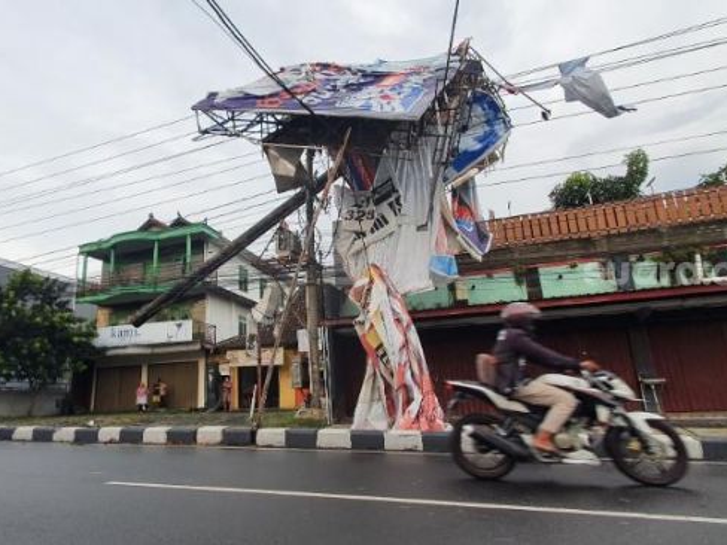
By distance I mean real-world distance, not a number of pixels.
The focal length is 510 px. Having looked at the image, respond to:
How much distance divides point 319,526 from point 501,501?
145 centimetres

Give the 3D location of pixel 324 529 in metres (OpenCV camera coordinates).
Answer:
(-0.25, 1.64, 3.26)

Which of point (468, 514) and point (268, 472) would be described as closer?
point (468, 514)

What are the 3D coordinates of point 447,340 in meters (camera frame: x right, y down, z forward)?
(2.19, 1.78, 13.53)

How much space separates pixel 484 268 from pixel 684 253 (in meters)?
4.53

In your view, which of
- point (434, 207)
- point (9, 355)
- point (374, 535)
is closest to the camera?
point (374, 535)

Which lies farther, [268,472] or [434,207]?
[434,207]

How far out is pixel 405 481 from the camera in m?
4.84

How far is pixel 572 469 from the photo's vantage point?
5205 millimetres

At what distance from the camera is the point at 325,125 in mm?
11541

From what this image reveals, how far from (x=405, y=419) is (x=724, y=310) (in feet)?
26.4

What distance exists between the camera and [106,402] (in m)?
23.7

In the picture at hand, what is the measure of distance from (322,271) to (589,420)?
9881mm

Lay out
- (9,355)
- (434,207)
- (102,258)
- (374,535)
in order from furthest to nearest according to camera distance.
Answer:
(102,258) → (9,355) → (434,207) → (374,535)

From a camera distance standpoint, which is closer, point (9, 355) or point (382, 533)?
point (382, 533)

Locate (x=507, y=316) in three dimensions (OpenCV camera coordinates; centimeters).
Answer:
(137, 42, 496)

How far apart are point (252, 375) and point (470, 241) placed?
14029 mm

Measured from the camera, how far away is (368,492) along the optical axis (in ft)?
14.3

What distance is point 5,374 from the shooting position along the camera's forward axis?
19.3 m

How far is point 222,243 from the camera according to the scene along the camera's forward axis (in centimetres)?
2653

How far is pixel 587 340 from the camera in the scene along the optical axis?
12.8 metres

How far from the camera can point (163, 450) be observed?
8208 millimetres

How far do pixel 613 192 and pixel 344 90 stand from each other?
1423 cm
